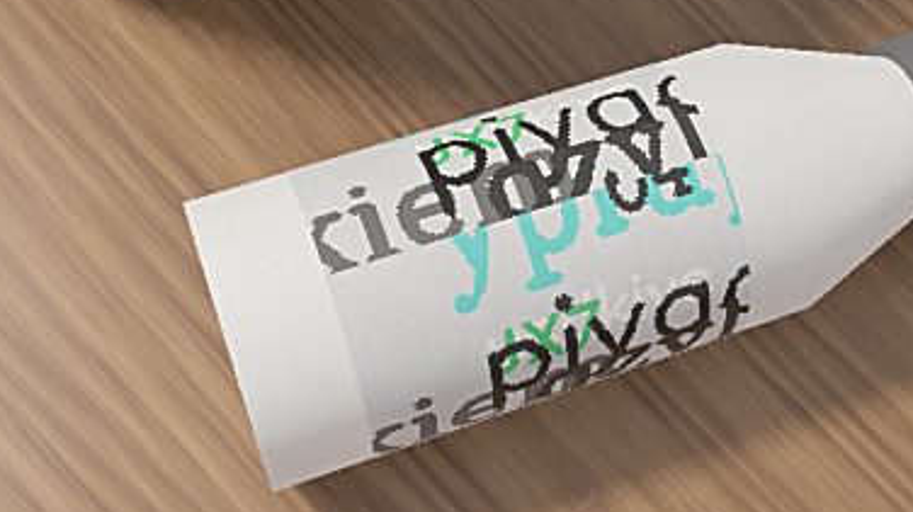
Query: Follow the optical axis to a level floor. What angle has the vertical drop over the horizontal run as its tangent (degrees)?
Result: 71
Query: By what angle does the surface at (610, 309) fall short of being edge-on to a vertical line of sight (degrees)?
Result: 42
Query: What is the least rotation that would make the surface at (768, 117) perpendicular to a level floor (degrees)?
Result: 85
